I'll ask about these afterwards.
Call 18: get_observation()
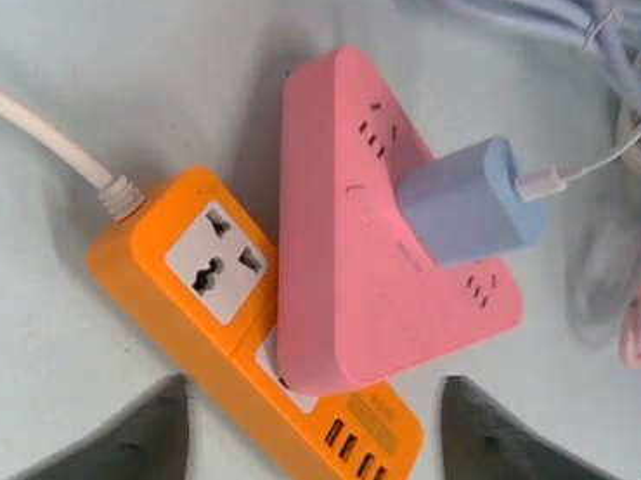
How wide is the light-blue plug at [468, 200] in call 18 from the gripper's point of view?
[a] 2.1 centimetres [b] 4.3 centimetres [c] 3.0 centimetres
b
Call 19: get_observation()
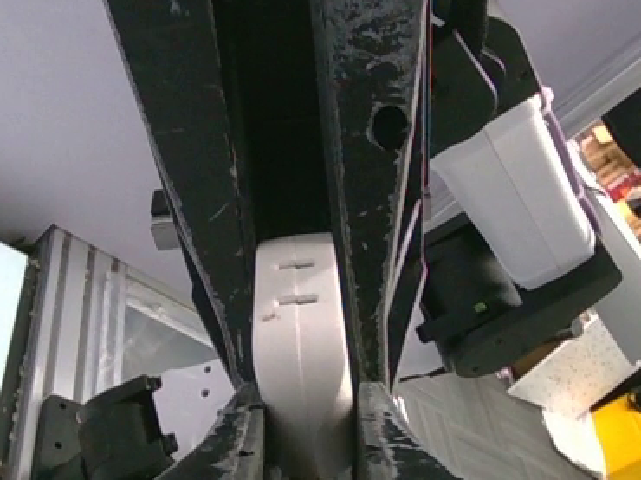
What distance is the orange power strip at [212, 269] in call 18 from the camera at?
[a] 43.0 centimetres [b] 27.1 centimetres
b
